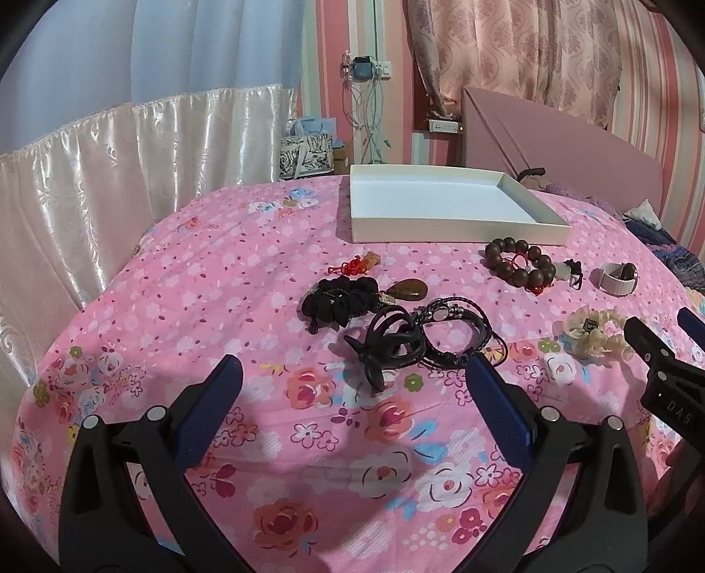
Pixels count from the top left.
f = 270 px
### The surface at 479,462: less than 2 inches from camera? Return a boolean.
False

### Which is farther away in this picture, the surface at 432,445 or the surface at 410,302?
I think the surface at 410,302.

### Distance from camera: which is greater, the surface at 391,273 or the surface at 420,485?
the surface at 391,273

